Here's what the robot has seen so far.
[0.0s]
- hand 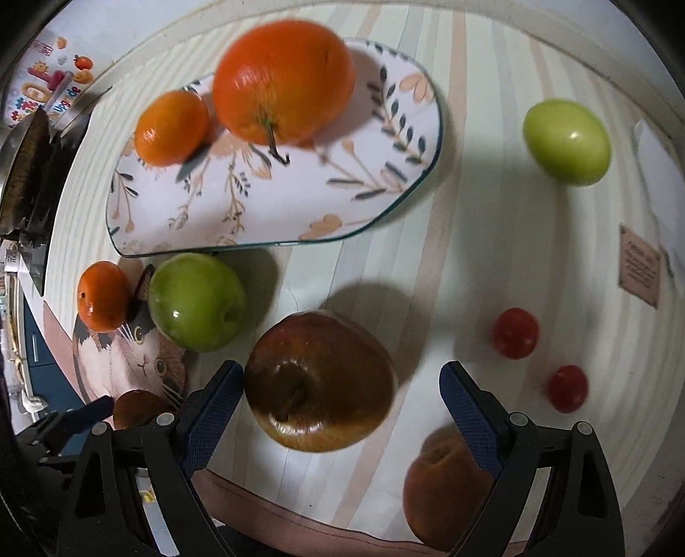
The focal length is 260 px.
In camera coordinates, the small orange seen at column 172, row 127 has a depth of 12.4 centimetres.
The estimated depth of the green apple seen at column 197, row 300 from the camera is 11.4 centimetres.
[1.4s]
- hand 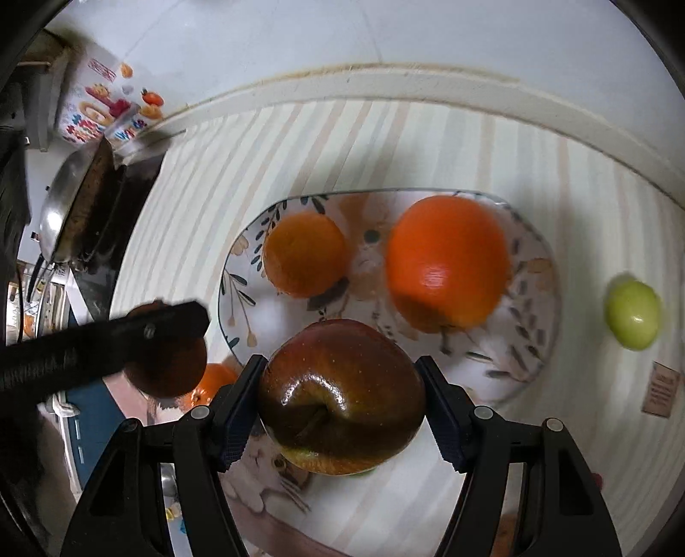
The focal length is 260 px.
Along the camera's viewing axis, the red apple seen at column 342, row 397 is 6.7 centimetres out.
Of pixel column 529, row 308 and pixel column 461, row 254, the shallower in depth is pixel column 461, row 254.
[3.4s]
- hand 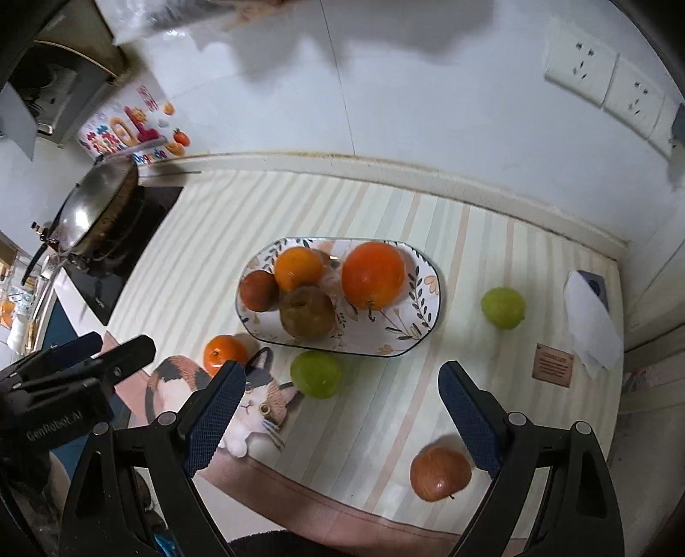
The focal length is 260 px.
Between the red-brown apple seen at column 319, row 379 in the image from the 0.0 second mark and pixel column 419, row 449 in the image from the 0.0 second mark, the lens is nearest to the red-brown apple seen at column 319, row 379 in the image from the 0.0 second mark.
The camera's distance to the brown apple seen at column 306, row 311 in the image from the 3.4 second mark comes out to 29.0 centimetres.
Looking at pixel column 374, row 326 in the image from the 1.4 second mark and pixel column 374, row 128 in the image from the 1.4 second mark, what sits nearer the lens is pixel column 374, row 326 in the image from the 1.4 second mark.
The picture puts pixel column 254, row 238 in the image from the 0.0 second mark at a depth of 12.8 centimetres.
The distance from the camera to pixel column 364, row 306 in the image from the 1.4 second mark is 20.1 centimetres.
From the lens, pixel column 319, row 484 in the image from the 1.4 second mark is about 18.8 centimetres away.
